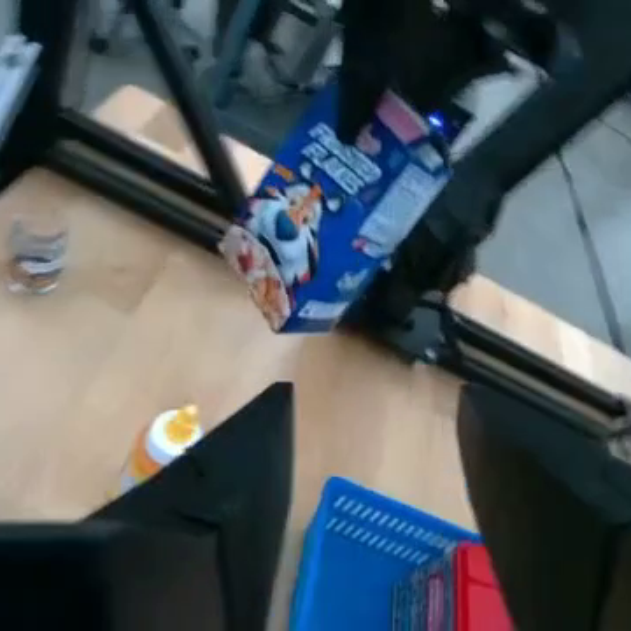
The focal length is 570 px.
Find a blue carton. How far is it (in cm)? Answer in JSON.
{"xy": [328, 216], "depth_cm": 29.2}
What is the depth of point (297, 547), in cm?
39.9
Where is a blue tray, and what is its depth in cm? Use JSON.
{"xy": [372, 537], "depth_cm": 41.3}
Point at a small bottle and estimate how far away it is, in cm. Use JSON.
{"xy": [174, 432], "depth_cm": 30.1}
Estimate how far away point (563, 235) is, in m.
3.062
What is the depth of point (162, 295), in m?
0.483
